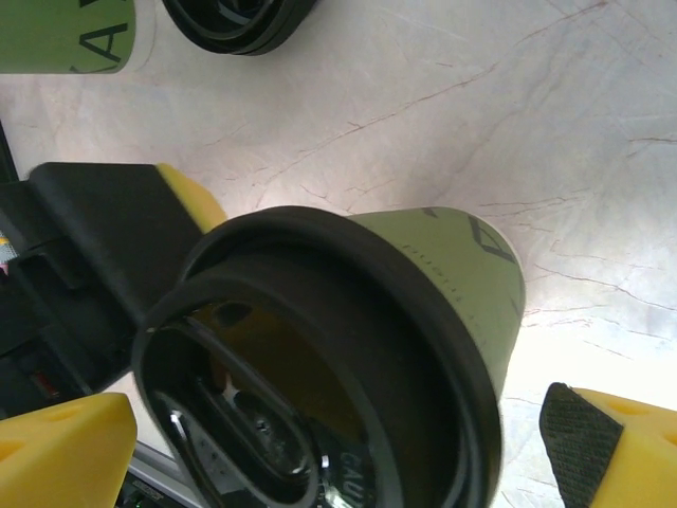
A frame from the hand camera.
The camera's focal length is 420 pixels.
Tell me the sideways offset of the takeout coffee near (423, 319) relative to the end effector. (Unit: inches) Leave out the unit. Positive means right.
0.5
